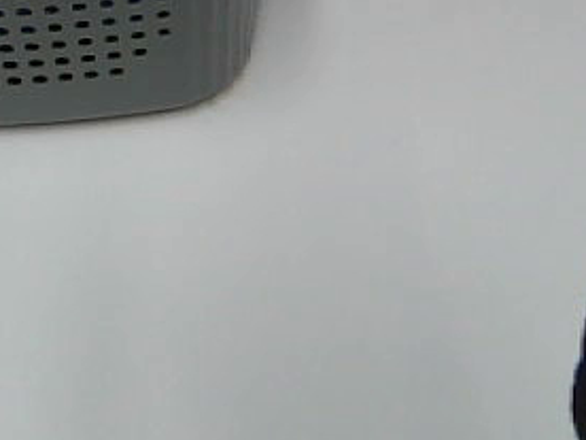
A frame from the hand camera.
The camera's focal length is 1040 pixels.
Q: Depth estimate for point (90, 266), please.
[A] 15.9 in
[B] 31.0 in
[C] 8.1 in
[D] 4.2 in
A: [A]
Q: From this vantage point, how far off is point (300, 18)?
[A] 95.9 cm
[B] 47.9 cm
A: [B]
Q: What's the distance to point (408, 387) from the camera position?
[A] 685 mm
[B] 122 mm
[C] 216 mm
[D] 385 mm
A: [D]
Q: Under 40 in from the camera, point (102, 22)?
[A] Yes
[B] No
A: [A]
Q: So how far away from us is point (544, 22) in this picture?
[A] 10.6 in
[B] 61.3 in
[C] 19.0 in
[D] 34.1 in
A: [C]
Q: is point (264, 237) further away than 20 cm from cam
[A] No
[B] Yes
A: [B]
